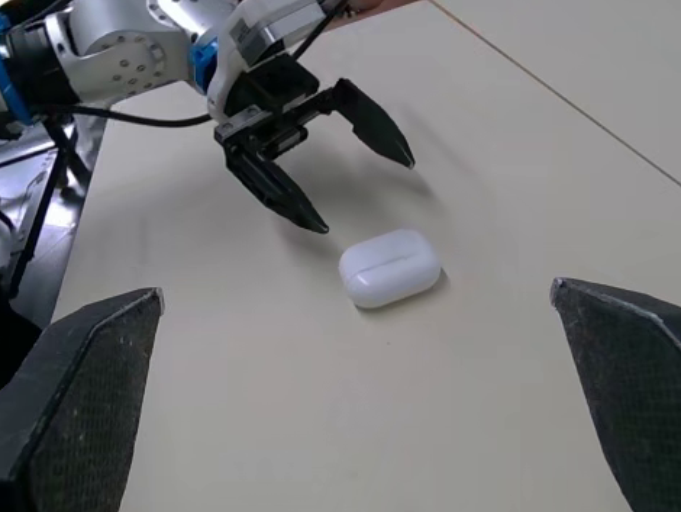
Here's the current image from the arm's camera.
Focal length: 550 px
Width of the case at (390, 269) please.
5.4 centimeters
